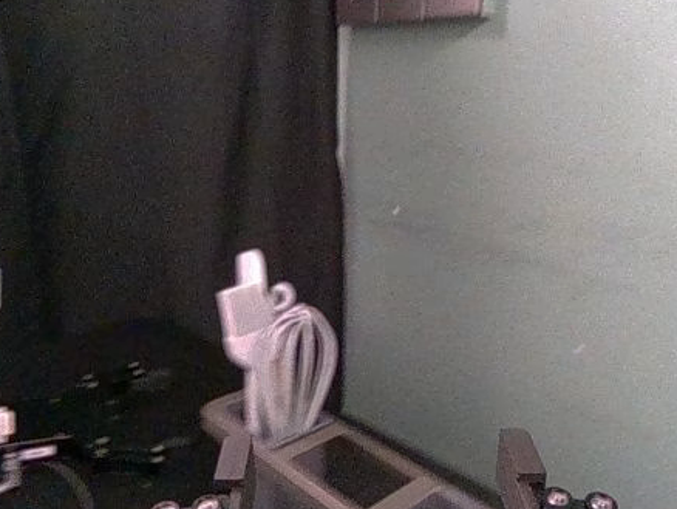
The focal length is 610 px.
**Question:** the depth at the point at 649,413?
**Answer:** Looks like 0.779 m.

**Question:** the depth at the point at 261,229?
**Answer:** Looks like 1.027 m.

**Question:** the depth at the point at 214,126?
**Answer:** Looks like 0.934 m.

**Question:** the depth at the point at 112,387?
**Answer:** Looks like 0.518 m.

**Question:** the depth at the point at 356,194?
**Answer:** Looks like 1.047 m.

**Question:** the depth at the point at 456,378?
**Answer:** Looks like 0.974 m.

